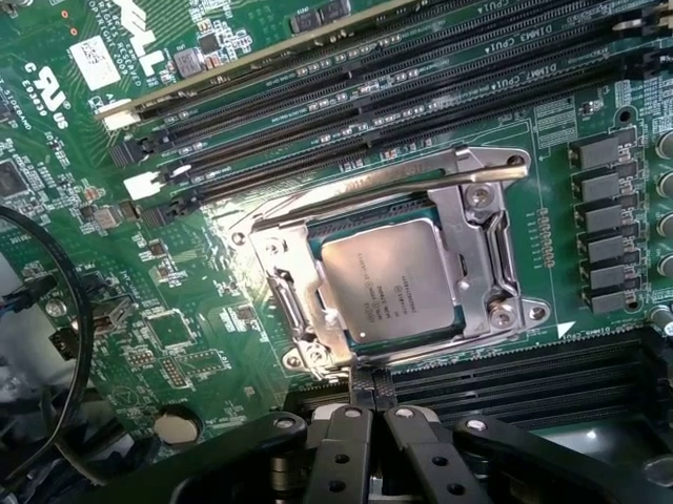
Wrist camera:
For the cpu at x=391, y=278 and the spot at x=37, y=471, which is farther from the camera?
The spot at x=37, y=471 is the more distant one.

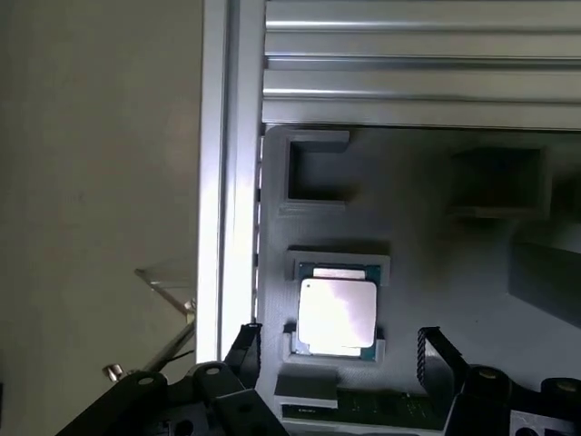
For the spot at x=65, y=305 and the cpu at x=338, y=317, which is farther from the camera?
The spot at x=65, y=305 is the more distant one.

